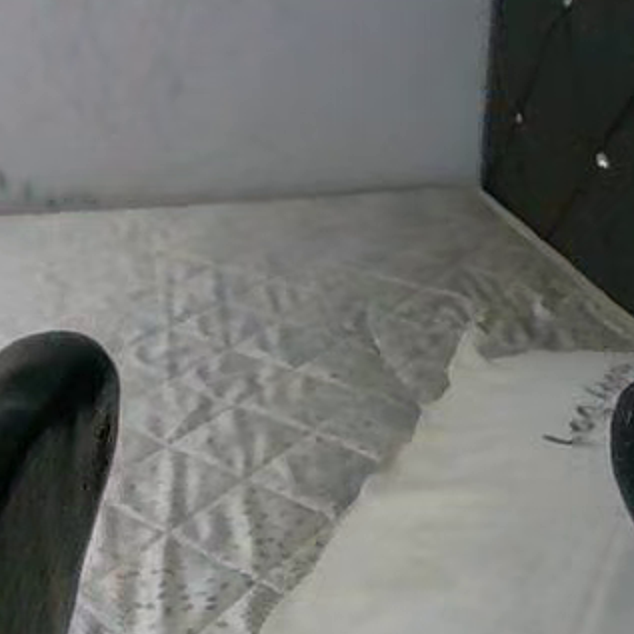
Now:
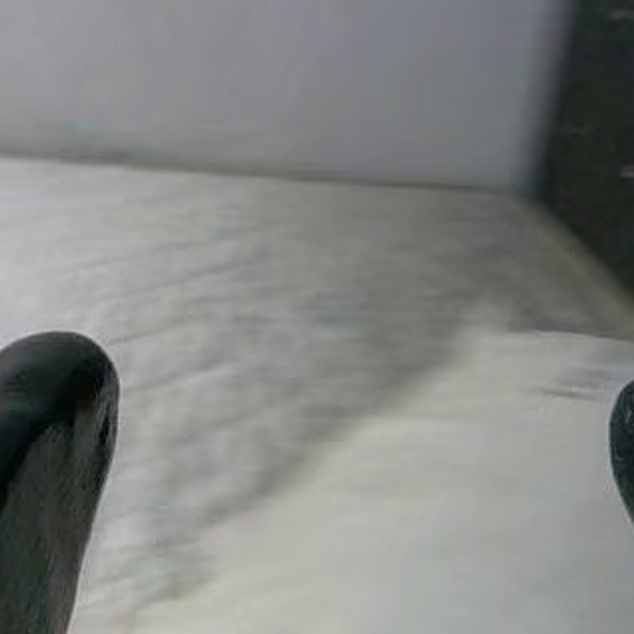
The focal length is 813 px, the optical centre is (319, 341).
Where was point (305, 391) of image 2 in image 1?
[303, 435]
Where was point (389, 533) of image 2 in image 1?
[429, 623]
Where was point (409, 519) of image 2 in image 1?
[446, 603]
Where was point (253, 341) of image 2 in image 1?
[242, 387]
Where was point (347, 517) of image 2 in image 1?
[383, 607]
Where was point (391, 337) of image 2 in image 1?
[378, 362]
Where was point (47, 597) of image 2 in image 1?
on the gripper
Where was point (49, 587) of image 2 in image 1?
on the gripper
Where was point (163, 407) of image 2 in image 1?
[164, 475]
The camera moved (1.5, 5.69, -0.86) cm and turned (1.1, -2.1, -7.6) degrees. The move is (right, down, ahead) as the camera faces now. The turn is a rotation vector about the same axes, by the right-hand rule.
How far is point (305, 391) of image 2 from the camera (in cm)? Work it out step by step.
Match in image 1: (303, 435)
Lens distortion: small
With the camera's turn undone = (303, 435) rotated by (-1.1, 2.1, 7.6) degrees = (319, 450)
Disparity in y = 450 - 391 = 59 px
Pixels from centre = 450 - 341 = 109 px
Depth = (focal length * move down - pixels from centre * move ahead) / disparity = (813 * 5.69 - 109 * (-0.86)) / 59 = (4625.97 - (-93.74)) / 59 = 4719.71 / 59 = 80.0 cm
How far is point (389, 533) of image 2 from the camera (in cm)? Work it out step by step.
Match in image 1: (429, 623)
Lens distortion: small
With the camera's turn undone = (429, 623) rotated by (-1.1, 2.1, 7.6) degrees = (420, 656)
Disparity in y = 656 - 533 = 123 px
Pixels from centre = 656 - 341 = 315 px
Depth = (focal length * move down - pixels from centre * move ahead) / disparity = (813 * 5.69 - 315 * (-0.86)) / 123 = (4625.97 - (-270.9)) / 123 = 4896.87 / 123 = 39.8 cm
